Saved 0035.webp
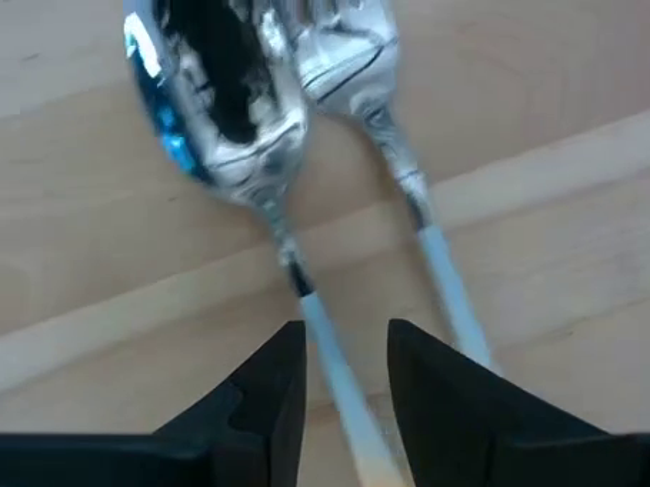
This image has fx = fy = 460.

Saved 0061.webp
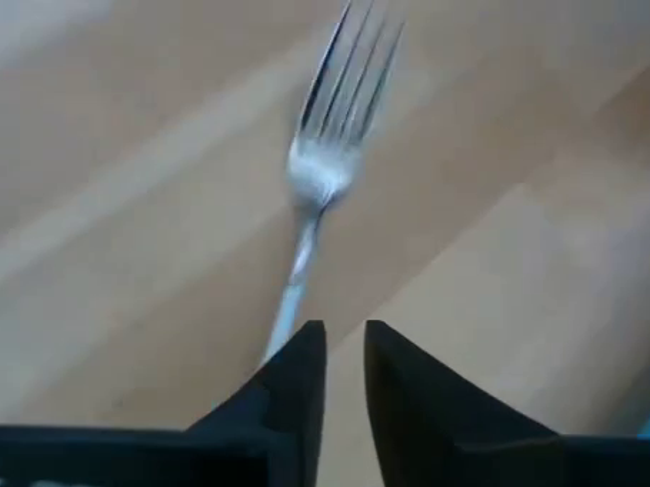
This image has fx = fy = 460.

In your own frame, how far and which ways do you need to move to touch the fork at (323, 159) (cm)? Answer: It needs 0.1 centimetres to the left, 3.2 centimetres up and 8.0 centimetres forward.
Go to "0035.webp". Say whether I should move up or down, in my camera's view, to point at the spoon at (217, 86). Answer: Go up.
